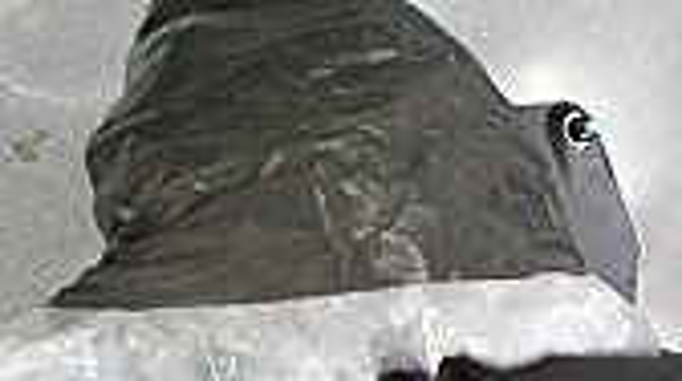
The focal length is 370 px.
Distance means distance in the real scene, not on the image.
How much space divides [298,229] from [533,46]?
996mm

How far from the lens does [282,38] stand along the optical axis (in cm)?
18.9

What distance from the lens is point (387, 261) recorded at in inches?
5.01

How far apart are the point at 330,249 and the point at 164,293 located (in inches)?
2.56

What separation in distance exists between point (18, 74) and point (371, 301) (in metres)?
0.762

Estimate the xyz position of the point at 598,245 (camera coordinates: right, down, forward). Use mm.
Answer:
(358, 76, 512)

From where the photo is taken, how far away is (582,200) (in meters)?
0.523

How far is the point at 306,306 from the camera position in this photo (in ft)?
0.402

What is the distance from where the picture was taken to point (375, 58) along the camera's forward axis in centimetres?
18.1

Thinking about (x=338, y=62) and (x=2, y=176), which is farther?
(x=2, y=176)

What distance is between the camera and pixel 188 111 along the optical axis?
6.46 inches

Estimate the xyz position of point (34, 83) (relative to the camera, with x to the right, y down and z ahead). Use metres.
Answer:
(-0.509, -0.180, 0.611)

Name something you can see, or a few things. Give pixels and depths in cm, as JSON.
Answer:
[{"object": "trash bag", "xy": [326, 184], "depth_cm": 13.5}]

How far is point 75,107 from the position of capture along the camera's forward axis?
2.037 feet

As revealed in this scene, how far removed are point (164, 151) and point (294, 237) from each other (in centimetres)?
6.8

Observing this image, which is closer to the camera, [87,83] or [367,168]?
[367,168]

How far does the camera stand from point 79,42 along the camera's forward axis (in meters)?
0.633

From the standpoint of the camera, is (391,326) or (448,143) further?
(448,143)
